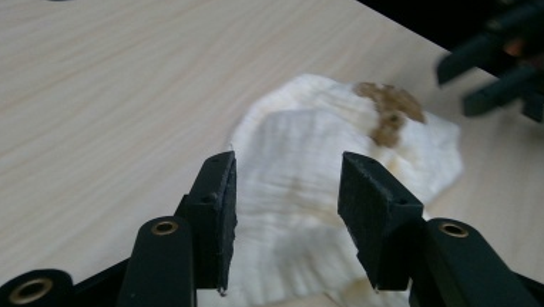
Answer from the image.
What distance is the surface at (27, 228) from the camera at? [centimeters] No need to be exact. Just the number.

17

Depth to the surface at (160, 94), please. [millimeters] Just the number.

243

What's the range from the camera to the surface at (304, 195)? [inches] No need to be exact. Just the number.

7

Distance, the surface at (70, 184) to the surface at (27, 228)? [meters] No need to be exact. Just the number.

0.03

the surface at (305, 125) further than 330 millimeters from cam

No.

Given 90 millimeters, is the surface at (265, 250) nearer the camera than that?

No.

